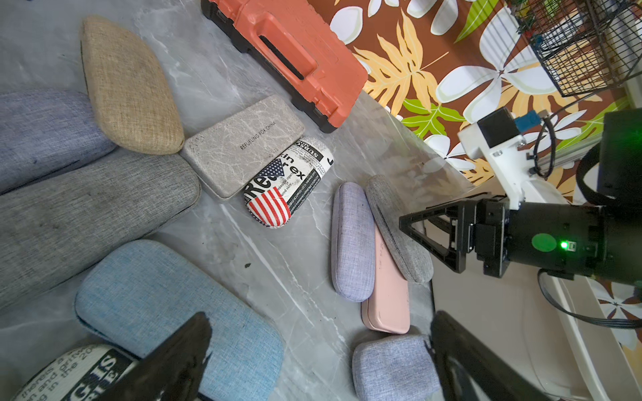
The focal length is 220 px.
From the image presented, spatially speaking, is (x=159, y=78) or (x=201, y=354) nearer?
(x=201, y=354)

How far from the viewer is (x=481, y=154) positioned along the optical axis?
0.749ft

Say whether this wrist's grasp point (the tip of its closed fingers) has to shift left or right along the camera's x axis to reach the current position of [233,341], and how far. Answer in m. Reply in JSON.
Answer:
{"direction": "left", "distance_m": 0.067}

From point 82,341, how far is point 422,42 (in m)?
0.670

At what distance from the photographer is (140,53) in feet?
0.713

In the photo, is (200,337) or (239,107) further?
(239,107)

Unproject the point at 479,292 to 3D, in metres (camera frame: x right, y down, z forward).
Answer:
(0.239, 0.133, 0.336)

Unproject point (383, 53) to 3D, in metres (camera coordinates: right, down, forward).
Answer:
(0.150, -0.319, 0.529)

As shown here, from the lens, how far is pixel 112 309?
0.145 meters

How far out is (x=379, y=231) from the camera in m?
0.340

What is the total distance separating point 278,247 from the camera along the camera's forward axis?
267 millimetres

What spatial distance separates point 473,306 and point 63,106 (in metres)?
0.507

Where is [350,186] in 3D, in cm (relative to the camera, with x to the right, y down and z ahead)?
(4.8, -1.6, 34.0)

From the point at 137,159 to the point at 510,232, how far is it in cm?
33.5

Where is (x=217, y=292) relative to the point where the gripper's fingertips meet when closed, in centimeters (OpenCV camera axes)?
(-8.2, 2.1, 8.7)

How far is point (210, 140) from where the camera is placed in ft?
0.758

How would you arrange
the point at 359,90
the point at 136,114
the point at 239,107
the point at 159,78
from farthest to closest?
the point at 359,90 → the point at 239,107 → the point at 159,78 → the point at 136,114

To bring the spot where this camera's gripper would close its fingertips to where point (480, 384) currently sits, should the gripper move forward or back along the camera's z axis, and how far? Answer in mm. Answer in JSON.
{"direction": "back", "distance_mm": 27}

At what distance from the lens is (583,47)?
1.514ft

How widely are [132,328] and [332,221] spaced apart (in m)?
0.231

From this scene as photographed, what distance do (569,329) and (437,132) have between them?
1.811 feet

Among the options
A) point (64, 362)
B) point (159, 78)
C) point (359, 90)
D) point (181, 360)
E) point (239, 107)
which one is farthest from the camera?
point (359, 90)

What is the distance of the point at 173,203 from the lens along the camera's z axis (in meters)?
0.190

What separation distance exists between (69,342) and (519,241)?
1.175ft

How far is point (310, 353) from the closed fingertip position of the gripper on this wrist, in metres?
0.183

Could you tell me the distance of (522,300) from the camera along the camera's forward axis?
0.289m

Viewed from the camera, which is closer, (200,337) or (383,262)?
(200,337)
